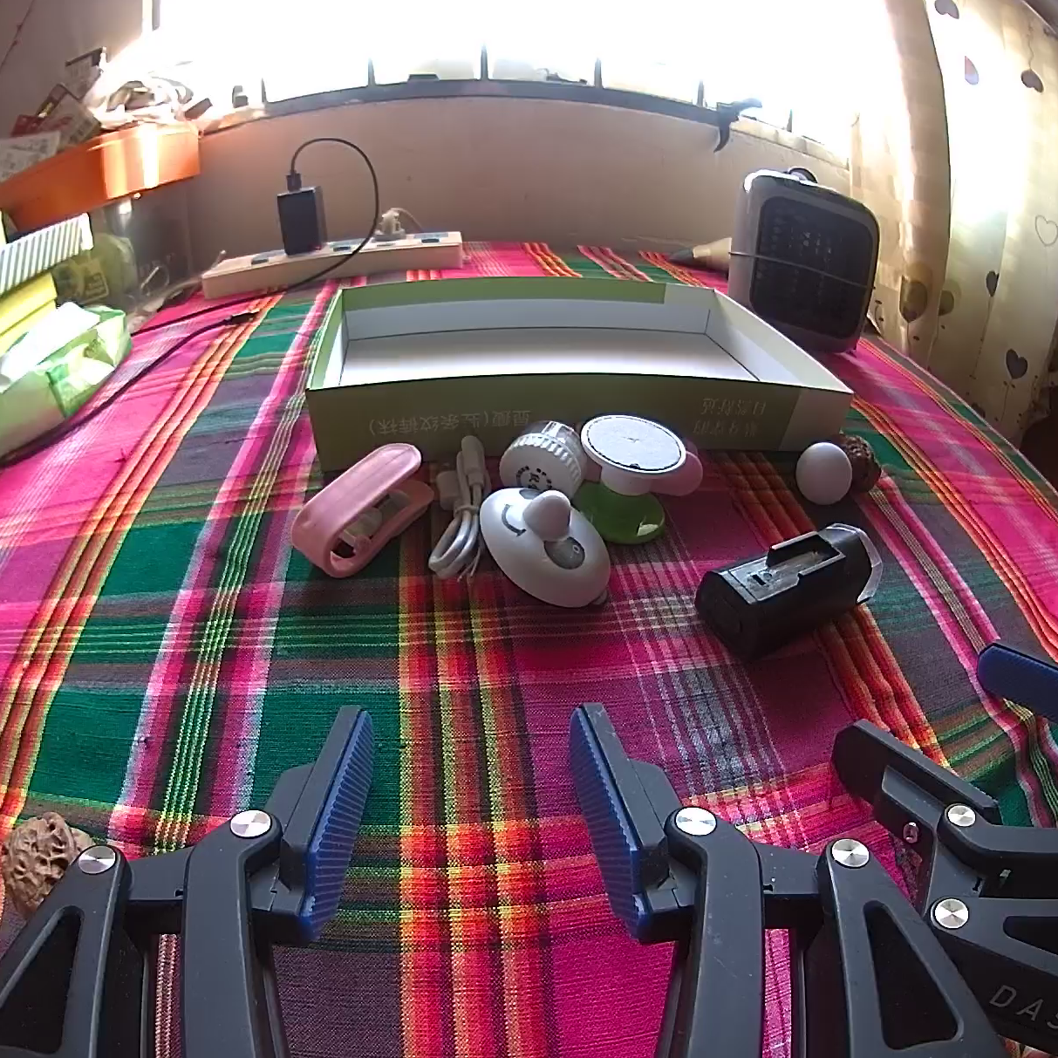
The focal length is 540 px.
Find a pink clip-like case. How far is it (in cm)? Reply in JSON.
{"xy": [359, 510], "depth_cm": 15.3}
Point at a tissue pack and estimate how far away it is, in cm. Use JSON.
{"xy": [49, 372], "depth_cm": 22.9}
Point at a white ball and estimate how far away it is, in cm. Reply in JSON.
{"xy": [824, 471], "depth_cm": 17.9}
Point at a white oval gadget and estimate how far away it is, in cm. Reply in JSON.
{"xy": [544, 549], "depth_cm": 14.2}
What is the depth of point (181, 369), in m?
0.29
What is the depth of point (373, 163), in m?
0.50
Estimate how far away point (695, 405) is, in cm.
19.3
